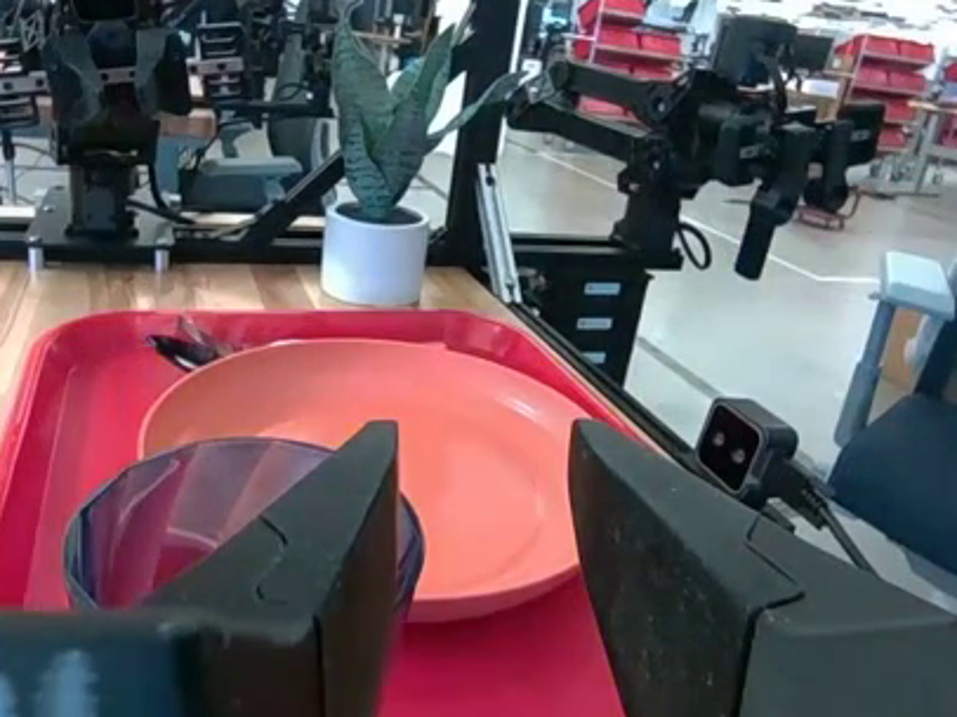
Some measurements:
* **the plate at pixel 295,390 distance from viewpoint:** 0.488m
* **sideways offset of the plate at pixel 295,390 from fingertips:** left: 0.094m
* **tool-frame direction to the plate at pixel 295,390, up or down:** down
